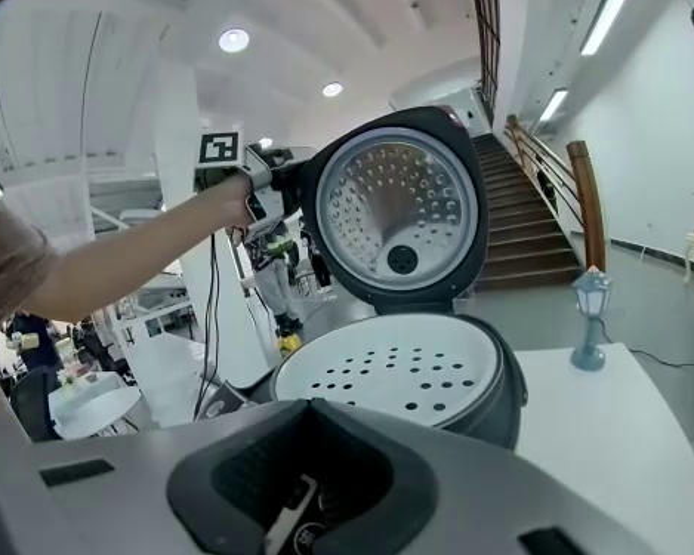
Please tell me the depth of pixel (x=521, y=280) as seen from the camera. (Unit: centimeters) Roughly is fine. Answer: 209 cm
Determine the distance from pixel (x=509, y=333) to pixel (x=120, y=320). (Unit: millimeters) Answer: 2504 mm
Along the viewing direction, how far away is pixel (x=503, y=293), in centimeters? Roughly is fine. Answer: 211 cm
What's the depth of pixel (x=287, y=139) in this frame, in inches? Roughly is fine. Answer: 285 in
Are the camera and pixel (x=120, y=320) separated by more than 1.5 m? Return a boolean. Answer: false
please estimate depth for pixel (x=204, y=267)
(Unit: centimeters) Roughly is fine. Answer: 108 cm
